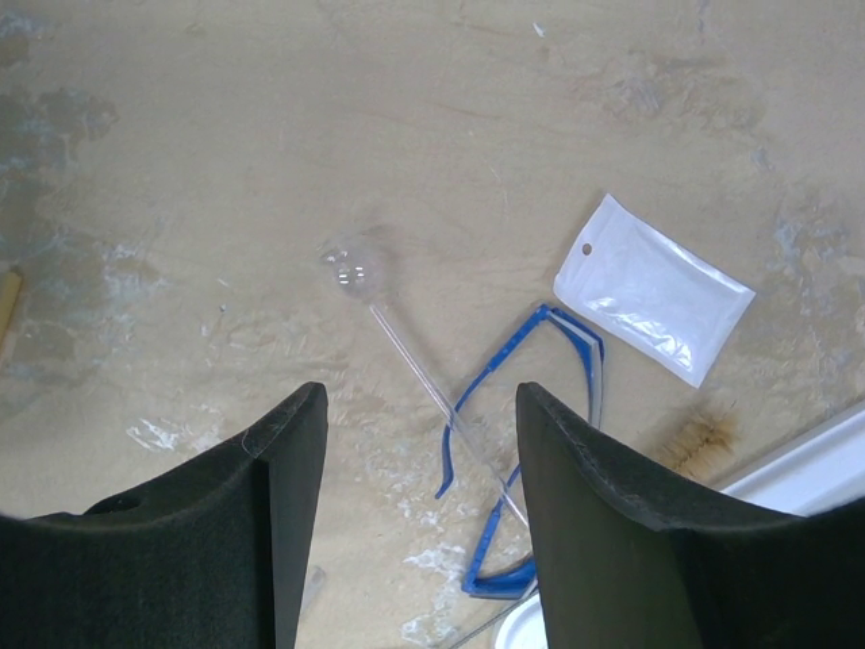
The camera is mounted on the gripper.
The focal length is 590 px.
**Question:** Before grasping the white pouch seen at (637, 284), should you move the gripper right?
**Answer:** yes

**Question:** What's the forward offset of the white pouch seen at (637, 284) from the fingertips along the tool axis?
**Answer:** around 0.129 m

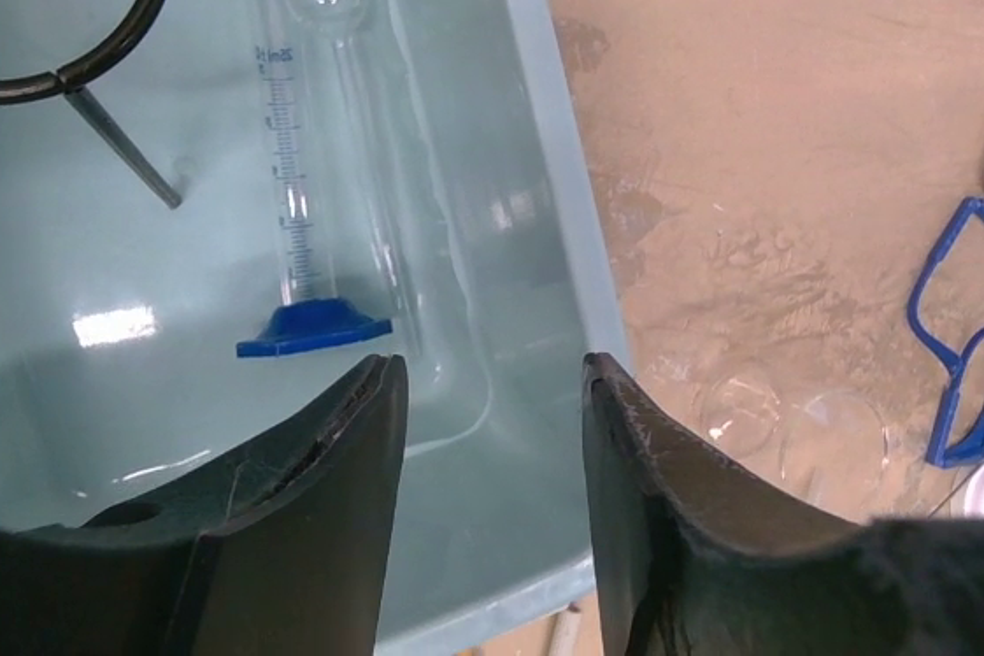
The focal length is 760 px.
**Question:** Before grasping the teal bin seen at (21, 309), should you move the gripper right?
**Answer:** no

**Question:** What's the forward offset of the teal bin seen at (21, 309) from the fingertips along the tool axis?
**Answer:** around 0.089 m

